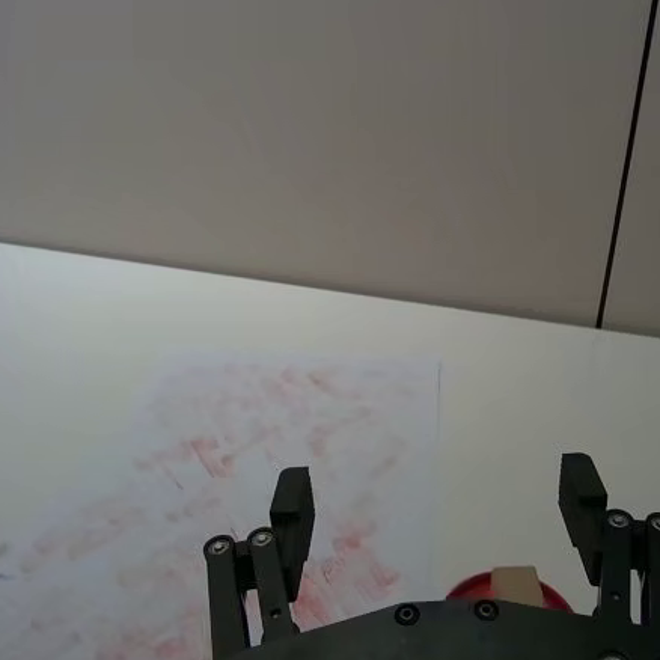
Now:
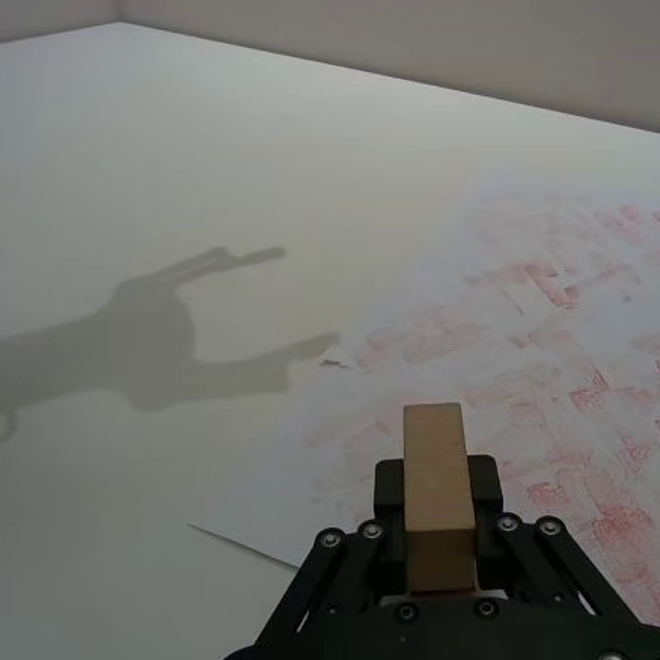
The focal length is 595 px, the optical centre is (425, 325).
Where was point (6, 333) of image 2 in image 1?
out of view
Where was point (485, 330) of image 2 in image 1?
[146, 512]
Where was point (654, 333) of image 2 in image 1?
hidden
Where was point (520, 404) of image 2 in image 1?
[164, 574]
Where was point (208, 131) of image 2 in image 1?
out of view
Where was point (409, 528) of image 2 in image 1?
out of view
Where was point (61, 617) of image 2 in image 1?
out of view
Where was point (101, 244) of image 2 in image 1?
out of view
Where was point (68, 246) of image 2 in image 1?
out of view
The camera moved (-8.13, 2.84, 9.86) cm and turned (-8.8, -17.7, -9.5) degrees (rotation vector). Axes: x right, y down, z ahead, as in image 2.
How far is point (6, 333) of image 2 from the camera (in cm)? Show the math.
Match in image 1: out of view, so can't triangulate
Depth by eye ≈ 25.4 cm
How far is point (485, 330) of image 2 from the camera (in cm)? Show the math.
Match in image 1: (146, 512)
Lens distortion: small
Corrected for the turn = (146, 512) rotated by (8.8, 17.7, 9.5) degrees = (336, 375)
Shift in x = 336 - 485 = -149 px
Pixels from centre = 336 - 425 = -89 px
Depth = (focal length × move right - pixels from centre × move ahead) / shift = (595 × (-8.13) - (-89) × 9.86) / (-149) = (-4837.35 - (-877.54)) / (-149) = -3959.81 / (-149) = 26.6 cm
